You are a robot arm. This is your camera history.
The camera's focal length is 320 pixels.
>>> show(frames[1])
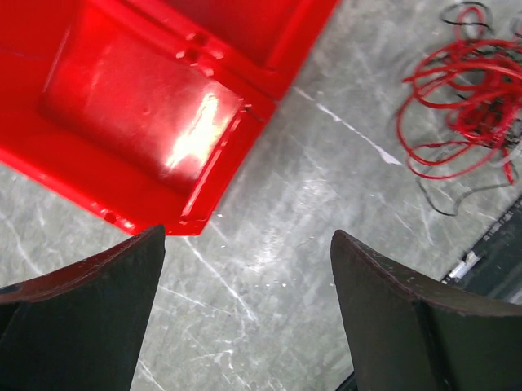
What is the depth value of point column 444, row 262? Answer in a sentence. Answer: The range from the camera to point column 444, row 262 is 291 millimeters.
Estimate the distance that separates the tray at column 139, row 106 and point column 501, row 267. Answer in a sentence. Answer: Measured point to point, the tray at column 139, row 106 and point column 501, row 267 are 351 millimeters apart.
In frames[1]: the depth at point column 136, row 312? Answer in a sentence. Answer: The camera's distance to point column 136, row 312 comes out to 116 millimeters.
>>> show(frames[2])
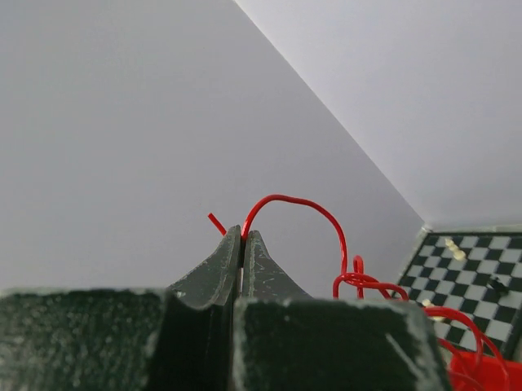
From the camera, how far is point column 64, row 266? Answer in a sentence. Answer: Judging by eye, point column 64, row 266 is 591 millimeters from the camera.
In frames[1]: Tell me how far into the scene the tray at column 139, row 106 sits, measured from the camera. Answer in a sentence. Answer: The camera sees the tray at column 139, row 106 at a depth of 258 millimeters.
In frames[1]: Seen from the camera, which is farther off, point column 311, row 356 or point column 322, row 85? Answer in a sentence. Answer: As for point column 311, row 356 and point column 322, row 85, the farther away is point column 311, row 356.
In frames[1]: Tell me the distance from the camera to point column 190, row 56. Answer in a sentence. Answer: The depth of point column 190, row 56 is 175 millimeters.
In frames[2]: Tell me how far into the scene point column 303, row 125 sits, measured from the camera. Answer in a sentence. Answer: Relative to the camera, point column 303, row 125 sits at a depth of 861 millimeters.
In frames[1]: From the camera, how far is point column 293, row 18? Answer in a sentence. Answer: Judging by eye, point column 293, row 18 is 200 millimeters from the camera.
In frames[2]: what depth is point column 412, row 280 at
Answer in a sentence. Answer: The depth at point column 412, row 280 is 842 millimeters.
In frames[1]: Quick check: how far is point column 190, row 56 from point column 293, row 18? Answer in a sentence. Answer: Measured point to point, point column 190, row 56 and point column 293, row 18 are 73 millimeters apart.
